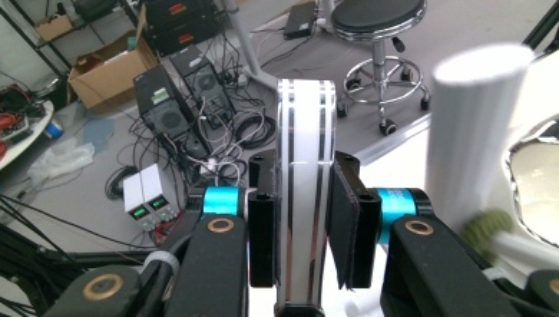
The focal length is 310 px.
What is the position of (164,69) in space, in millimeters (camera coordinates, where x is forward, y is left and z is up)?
(1518, 568, 437)

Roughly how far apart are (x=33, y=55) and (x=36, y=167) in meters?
1.08

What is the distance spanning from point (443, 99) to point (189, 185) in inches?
54.43

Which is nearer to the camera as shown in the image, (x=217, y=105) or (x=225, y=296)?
(x=225, y=296)

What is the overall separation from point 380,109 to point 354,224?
131.1cm

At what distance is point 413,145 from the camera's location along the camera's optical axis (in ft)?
1.38

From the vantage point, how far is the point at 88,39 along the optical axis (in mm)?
2433

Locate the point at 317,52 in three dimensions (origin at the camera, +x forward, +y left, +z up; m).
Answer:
(1.896, -0.228, 0.642)

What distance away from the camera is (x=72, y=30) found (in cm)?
233.3

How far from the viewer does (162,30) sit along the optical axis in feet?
7.70

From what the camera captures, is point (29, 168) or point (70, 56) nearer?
point (29, 168)

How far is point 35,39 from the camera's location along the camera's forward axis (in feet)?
7.83

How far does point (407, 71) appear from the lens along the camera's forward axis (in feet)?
4.65

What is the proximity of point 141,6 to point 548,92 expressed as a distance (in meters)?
2.46

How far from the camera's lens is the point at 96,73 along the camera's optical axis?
6.650 feet

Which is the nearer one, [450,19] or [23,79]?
[450,19]

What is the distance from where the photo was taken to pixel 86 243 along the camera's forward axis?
139.0 centimetres
